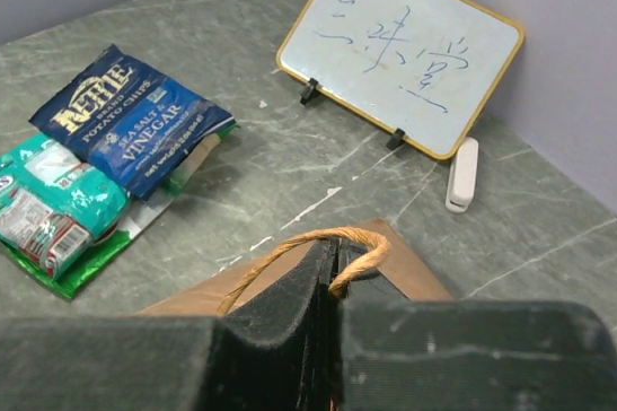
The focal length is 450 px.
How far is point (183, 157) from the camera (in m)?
0.521
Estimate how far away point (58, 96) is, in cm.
54.7
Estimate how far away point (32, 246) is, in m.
0.466
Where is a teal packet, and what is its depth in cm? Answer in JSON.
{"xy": [55, 207], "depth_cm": 48.2}
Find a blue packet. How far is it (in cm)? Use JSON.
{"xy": [123, 116], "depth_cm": 54.1}
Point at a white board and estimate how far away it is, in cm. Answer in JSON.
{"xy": [397, 47], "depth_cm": 62.2}
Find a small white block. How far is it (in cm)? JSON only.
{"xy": [461, 177], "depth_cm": 57.1}
